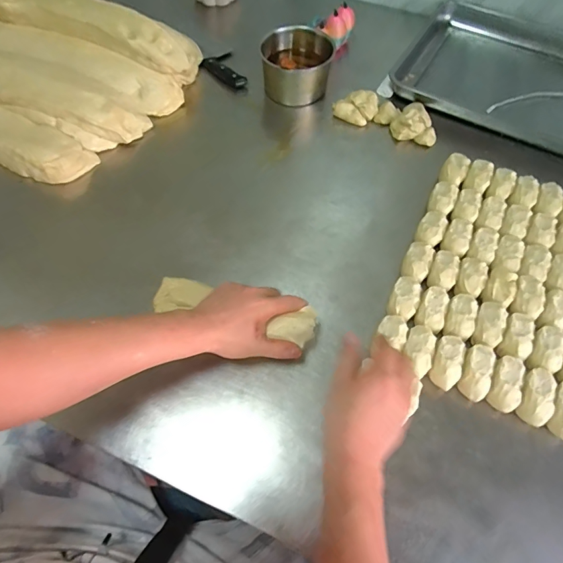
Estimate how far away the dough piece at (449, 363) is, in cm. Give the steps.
Endpoints: (455, 336), (440, 389)
Real size ≈ 7.7 cm
Size in the image = √((455 - 440)² + (389 - 336)²) = 55 px
Focal length ≈ 390 px
Depth = focal length × real size / size in the image = 390 × 7.7 / 55 = 54.6 cm
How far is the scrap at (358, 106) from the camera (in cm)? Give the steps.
Endpoints: (332, 108), (378, 108)
Real size ≈ 9.8 cm
Size in the image = 378 - 332 = 46 px
Depth = focal length × real size / size in the image = 390 × 9.8 / 46 = 83.1 cm
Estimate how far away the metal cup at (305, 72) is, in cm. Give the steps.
Endpoints: (297, 25), (297, 107)
Real size ≈ 18.0 cm
Size in the image = 107 - 25 = 82 px
Depth = focal length × real size / size in the image = 390 × 18.0 / 82 = 85.6 cm
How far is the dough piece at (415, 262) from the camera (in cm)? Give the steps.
Endpoints: (429, 245), (416, 280)
Real size ≈ 6.1 cm
Size in the image = √((429 - 416)² + (280 - 245)²) = 37 px
Depth = focal length × real size / size in the image = 390 × 6.1 / 37 = 64.3 cm
